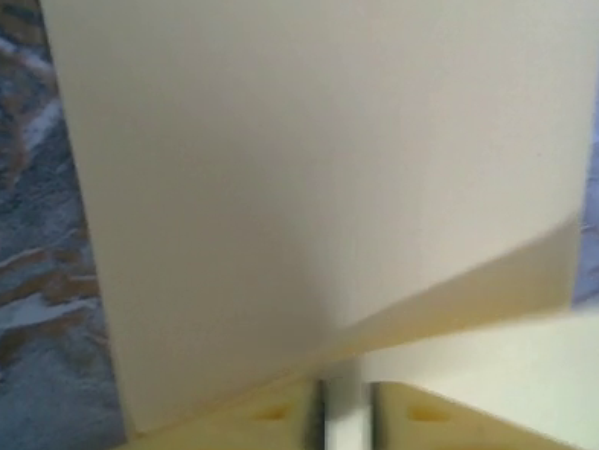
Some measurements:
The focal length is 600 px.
Query: In this picture, how far from the camera is the spot at pixel (226, 186)? A rough figure will do. Reply in plain English.
Result: The depth at the spot at pixel (226, 186) is 8 cm.
Query: Estimate the real-world distance between the spot at pixel (287, 345) and the paper at (314, 83). A rough figure will do. Reply in plain English.
Result: The vector from the spot at pixel (287, 345) to the paper at (314, 83) has a length of 4 cm.
Query: Can you tell if the paper at (314, 83) is more than 17 cm away from the camera? (yes/no)
Result: no
Query: What's the distance to the spot at pixel (179, 80) from the camera position? A rough figure will do. Reply in plain English.
Result: The camera's distance to the spot at pixel (179, 80) comes out to 7 cm.
